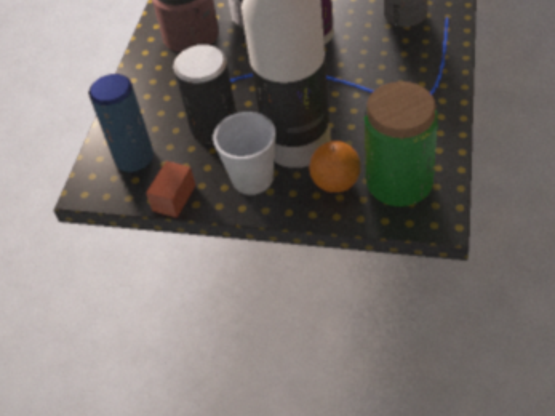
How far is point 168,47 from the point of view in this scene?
1.194 meters

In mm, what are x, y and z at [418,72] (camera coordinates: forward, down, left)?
(1124, -189, -198)

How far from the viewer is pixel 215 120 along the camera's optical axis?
104.4 cm

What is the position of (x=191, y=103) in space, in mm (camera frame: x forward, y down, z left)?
(1022, -132, 109)

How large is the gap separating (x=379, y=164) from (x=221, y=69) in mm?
230

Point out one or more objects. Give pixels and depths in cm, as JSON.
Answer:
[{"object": "cup", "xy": [243, 143], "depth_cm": 102.7}, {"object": "jar", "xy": [400, 143], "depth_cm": 89.3}]

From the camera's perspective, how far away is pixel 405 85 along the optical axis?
919mm

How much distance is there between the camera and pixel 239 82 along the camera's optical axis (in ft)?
3.761

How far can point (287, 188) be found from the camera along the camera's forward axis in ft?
3.368

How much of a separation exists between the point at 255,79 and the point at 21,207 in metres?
1.071

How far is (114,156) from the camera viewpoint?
1044 millimetres

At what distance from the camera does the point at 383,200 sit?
988 millimetres

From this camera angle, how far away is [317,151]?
39.00 inches
